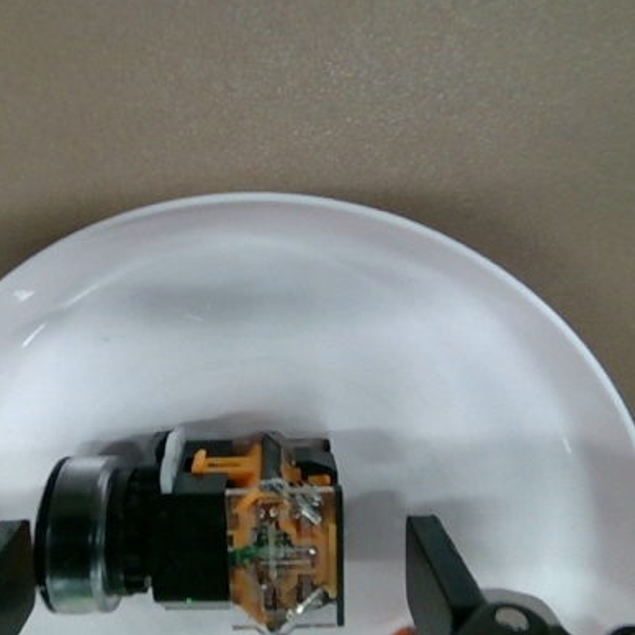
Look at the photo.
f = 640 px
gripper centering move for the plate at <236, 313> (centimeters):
right 0.5 / up 5.7
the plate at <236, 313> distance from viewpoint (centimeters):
15.2
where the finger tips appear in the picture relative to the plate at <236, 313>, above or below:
below
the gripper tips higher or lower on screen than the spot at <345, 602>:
higher
